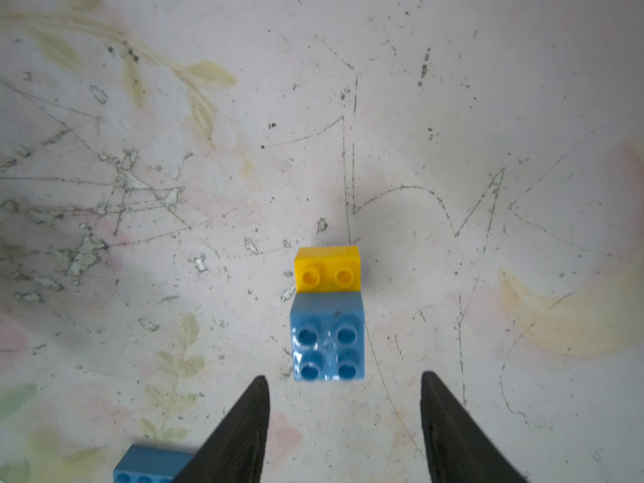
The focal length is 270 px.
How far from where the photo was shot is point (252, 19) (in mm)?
156

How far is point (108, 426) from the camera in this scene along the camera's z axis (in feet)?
0.779

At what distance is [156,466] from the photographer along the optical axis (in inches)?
9.02

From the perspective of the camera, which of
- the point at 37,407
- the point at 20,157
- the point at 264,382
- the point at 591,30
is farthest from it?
the point at 37,407

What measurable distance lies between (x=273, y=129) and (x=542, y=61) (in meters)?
0.166

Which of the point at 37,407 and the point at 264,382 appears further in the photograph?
the point at 37,407

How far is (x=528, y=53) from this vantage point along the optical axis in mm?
150

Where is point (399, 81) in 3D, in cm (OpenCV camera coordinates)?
(4.7, -8.9, 15.8)

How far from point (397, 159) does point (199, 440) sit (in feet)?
0.857

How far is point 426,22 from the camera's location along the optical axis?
0.491 ft

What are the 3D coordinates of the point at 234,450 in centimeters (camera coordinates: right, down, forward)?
(-2.1, 4.8, 6.9)

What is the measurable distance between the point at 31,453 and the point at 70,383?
7.9 centimetres

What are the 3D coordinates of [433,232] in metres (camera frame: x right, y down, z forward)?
(0.077, -0.006, 0.180)

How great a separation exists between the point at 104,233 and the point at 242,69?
0.452 ft

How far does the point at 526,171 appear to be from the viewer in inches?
6.53

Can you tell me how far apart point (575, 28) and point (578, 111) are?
4.3 centimetres

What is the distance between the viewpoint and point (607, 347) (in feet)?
0.636

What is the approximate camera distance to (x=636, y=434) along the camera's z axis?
0.212 m

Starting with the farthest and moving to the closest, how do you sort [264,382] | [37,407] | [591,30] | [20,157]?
[37,407] > [20,157] > [591,30] > [264,382]

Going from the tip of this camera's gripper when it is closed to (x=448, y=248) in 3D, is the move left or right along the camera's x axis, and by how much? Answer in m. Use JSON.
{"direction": "right", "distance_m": 0.080}

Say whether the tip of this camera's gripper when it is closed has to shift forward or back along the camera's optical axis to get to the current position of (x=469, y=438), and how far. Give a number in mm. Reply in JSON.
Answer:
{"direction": "back", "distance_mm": 31}

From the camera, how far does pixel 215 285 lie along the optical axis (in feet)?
0.654

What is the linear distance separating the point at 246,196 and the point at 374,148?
0.088m

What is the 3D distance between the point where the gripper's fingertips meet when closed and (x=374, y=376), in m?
0.131

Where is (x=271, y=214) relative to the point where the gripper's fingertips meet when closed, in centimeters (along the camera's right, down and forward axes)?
(-4.1, -6.6, 8.8)

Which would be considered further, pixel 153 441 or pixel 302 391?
pixel 153 441
